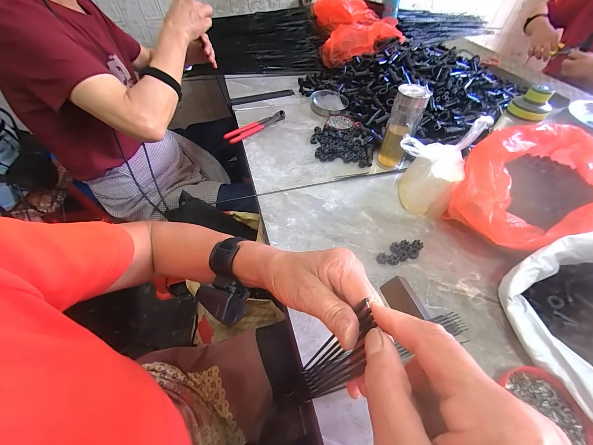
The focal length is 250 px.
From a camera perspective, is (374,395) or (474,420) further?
(374,395)

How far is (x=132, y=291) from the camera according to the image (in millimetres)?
1212

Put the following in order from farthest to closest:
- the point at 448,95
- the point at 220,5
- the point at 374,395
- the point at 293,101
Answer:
the point at 220,5 > the point at 293,101 > the point at 448,95 > the point at 374,395

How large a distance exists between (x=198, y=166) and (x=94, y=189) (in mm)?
329

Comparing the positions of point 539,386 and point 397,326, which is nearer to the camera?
point 397,326

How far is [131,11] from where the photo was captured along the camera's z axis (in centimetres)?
109.2

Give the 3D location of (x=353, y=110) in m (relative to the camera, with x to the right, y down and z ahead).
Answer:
(0.171, -0.337, 0.758)

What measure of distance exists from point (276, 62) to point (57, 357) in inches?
42.21

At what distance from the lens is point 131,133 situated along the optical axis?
1.701ft

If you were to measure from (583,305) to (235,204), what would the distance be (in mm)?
725

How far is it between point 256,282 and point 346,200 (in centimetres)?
33.3

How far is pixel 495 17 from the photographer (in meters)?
1.505

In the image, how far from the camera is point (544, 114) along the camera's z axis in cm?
50.0

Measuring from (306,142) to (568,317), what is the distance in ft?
1.968

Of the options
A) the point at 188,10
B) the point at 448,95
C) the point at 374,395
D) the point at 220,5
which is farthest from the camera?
the point at 220,5

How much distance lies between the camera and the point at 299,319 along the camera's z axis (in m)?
0.384

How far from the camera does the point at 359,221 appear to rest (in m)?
0.512

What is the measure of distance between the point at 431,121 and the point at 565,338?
533 millimetres

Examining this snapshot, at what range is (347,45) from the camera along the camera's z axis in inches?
35.86

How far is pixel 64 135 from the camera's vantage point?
59.9 cm

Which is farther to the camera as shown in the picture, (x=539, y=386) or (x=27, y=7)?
(x=27, y=7)

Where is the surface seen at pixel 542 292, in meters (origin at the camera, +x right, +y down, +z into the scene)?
(0.370, 0.105, 0.380)

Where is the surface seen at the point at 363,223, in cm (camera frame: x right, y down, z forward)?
(13.5, 0.3, 50.9)
